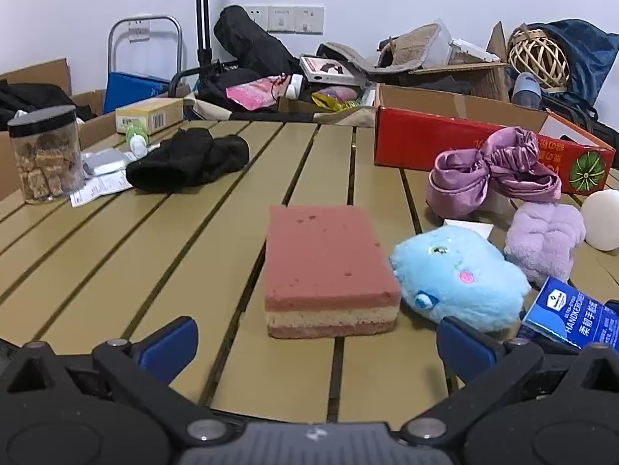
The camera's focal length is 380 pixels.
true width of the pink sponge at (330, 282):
7.0 cm
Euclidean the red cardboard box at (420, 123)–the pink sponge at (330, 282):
28.8 cm
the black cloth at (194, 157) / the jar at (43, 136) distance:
17.6 cm
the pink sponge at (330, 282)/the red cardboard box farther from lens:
The red cardboard box
